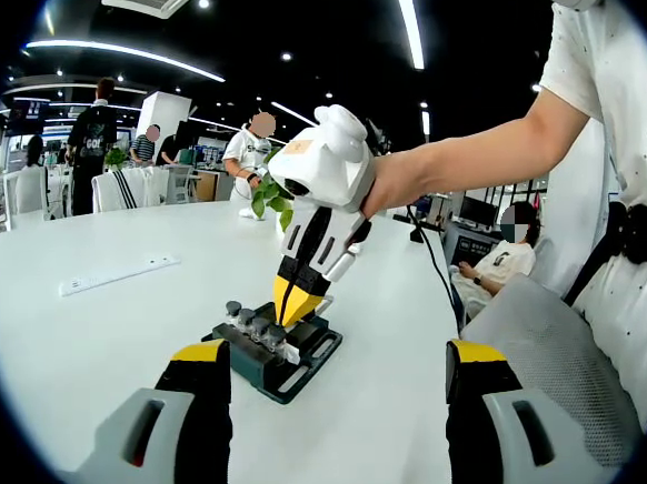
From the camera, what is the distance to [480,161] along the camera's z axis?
0.632ft

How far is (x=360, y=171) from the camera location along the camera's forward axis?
0.589ft

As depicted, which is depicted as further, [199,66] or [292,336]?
[199,66]

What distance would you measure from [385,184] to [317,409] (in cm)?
23.7

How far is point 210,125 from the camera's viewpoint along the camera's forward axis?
4.936 metres

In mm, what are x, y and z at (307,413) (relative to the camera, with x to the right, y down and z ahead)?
(-18, 176, 193)

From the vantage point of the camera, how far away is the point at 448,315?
44.4 centimetres

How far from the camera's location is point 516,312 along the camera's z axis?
0.268 meters

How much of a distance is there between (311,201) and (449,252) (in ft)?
8.712

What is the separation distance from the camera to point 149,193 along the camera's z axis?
845mm

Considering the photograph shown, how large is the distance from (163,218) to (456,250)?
260.7cm

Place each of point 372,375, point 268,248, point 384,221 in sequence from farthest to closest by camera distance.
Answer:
point 384,221
point 268,248
point 372,375

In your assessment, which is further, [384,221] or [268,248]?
[384,221]

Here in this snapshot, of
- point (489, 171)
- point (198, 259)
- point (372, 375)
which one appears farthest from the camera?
point (198, 259)

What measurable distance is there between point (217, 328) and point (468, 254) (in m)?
2.668

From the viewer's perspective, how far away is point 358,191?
189mm

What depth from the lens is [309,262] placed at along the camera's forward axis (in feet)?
0.741

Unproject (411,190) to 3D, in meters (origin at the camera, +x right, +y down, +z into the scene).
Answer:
(0.087, -0.051, 0.216)

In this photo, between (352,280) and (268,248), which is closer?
(352,280)

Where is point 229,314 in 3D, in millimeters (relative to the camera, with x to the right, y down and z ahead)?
(-109, 84, 247)

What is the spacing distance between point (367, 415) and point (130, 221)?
2.884 ft

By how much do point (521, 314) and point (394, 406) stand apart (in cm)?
24.5

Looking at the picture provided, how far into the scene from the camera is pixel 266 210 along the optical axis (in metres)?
1.216
